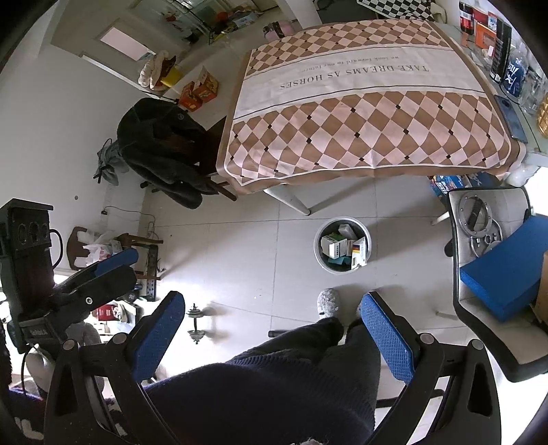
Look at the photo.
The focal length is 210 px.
<question>Please determine whether the overhanging checkered tablecloth seen at (360, 120) is closer to the camera than the white table leg seen at (291, 202).
A) Yes B) No</question>
<answer>A) Yes</answer>
<question>Depth reading at the round trash bin seen at (343, 245)?
A) 520 millimeters B) 868 millimeters C) 312 millimeters</question>
<answer>B) 868 millimeters</answer>
<question>How far from the white table leg seen at (291, 202) is the round trash bin seen at (343, 245)?
A) 587 millimeters B) 308 millimeters</question>
<answer>B) 308 millimeters</answer>
<question>So how far away from us is the jacket seen at (161, 151) in this picture?
A) 1474 millimeters B) 879 millimeters C) 2472 millimeters</question>
<answer>B) 879 millimeters</answer>
<question>Say the depth of the spot at (276, 50).
A) 167 millimeters B) 324 millimeters C) 626 millimeters</question>
<answer>C) 626 millimeters</answer>
